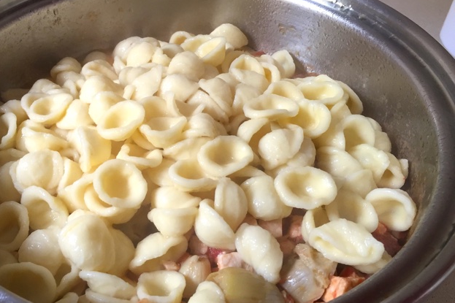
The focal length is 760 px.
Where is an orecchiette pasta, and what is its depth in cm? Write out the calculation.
Pixel: (260, 251)
Edges: (241, 225), (279, 278)
Size in pixels = √((279 - 241)² + (278 - 225)²) = 65 px
Real size ≈ 2.2 cm
Distance from the camera = focal length × real size / size in pixels = 760 × 2.2 / 65 = 25.7 cm
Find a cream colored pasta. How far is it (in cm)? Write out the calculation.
Pixel: (346, 243)
Edges: (309, 233), (383, 252)
Size in pixels = √((383 - 309)² + (252 - 233)²) = 76 px
Real size ≈ 2.6 cm
Distance from the camera = focal length × real size / size in pixels = 760 × 2.6 / 76 = 26.0 cm
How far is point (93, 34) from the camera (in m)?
0.342
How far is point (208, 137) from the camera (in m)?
0.282
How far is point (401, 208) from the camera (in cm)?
27.5
